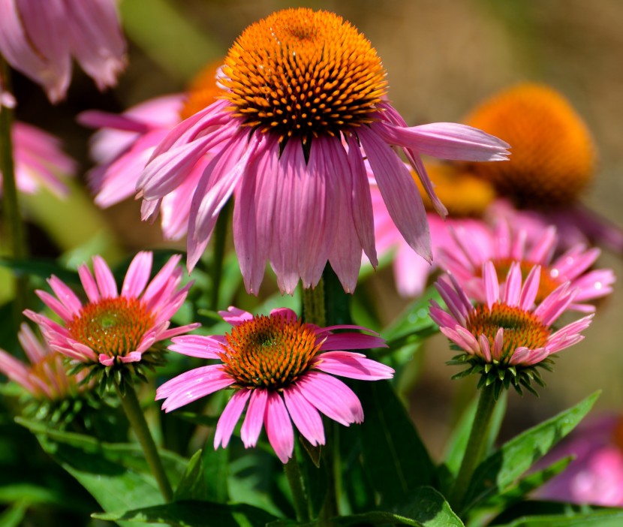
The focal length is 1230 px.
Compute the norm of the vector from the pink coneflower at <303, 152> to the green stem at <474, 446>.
7.8 centimeters
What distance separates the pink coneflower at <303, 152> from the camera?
27.0 centimeters
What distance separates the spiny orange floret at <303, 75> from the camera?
27.0 centimeters
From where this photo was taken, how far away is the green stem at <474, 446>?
28.5 centimeters
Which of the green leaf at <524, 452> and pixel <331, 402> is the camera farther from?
The green leaf at <524, 452>
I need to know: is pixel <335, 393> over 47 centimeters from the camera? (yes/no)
No
